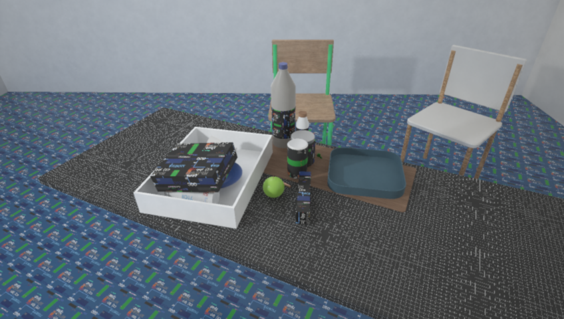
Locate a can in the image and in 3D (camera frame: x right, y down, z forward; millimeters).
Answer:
(296, 157), at (47, -5, 1071)

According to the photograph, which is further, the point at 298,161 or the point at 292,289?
the point at 292,289

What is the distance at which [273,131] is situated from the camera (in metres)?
1.270

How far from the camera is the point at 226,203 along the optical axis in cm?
102.1

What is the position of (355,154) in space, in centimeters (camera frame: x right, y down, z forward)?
(26.8, -1.8, 123.4)

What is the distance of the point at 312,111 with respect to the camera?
2.253m

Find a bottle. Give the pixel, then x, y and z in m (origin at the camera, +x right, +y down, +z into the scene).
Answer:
(282, 107), at (0.004, -0.184, 1.193)

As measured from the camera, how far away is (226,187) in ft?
3.560

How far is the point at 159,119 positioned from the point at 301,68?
122.1cm

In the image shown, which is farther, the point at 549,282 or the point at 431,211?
the point at 431,211

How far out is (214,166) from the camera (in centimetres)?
95.4

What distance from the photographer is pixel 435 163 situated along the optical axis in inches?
100.00

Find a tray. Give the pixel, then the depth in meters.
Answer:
(366, 173), 1.143 meters

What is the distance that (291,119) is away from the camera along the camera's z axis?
1233 mm

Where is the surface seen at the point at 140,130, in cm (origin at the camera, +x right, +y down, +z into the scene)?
(-59.3, -12.1, 141.9)

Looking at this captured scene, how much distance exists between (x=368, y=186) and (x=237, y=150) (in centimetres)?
49.7

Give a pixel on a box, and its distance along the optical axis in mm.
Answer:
(195, 167), 966 mm

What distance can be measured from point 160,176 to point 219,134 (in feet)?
1.151

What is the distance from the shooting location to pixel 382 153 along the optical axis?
121.2 cm

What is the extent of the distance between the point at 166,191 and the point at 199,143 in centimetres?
18.2

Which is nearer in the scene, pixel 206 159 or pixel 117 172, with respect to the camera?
pixel 206 159
